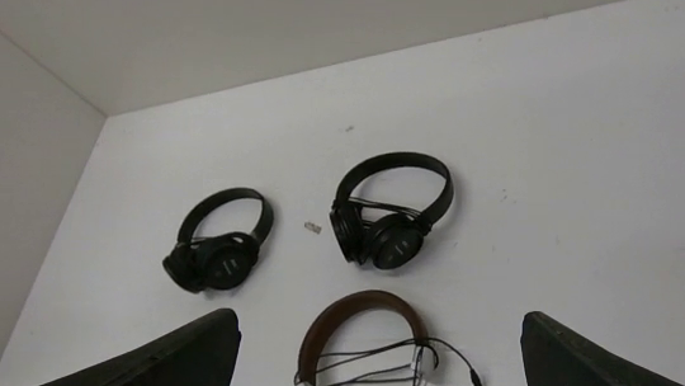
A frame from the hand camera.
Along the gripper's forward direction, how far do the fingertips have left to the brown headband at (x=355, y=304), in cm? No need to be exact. 25cm
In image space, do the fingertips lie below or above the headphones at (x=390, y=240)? Below
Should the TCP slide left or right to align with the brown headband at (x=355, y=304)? Left
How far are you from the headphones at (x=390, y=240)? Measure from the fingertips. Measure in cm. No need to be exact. 40cm
